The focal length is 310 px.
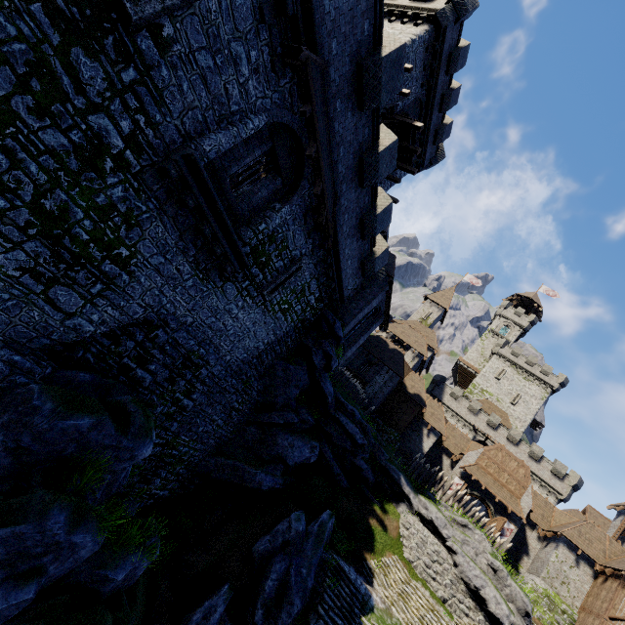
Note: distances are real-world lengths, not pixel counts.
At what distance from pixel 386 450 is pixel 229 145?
23351 mm

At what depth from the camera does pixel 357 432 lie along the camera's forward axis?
811 inches

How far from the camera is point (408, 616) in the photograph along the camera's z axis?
16.3 m

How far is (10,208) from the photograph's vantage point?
6125 millimetres

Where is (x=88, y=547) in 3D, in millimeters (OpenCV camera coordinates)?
(-5362, 5619, 7477)

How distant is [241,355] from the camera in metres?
14.8

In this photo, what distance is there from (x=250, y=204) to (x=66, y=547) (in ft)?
33.5

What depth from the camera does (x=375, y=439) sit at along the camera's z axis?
2402 centimetres

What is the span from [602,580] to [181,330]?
36861 mm

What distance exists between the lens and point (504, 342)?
56.2 m

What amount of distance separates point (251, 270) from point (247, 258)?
2.16 ft

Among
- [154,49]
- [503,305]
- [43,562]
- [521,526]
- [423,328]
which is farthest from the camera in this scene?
[503,305]

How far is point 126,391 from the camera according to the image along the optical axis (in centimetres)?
1002

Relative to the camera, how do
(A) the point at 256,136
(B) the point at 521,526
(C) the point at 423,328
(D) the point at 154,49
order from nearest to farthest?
(D) the point at 154,49
(A) the point at 256,136
(B) the point at 521,526
(C) the point at 423,328

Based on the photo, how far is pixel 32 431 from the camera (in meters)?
6.66

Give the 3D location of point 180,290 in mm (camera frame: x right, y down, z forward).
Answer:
(-4284, -711, 10117)

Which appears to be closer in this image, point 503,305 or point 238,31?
point 238,31

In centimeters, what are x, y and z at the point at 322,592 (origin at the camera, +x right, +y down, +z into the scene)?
(46, 1249, 1395)

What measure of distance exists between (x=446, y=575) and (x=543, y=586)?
12.0 meters

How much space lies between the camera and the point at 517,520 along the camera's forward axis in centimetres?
2797

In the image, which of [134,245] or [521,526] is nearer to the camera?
[134,245]

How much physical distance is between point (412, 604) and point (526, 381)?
1871 inches

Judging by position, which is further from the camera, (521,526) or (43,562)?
(521,526)
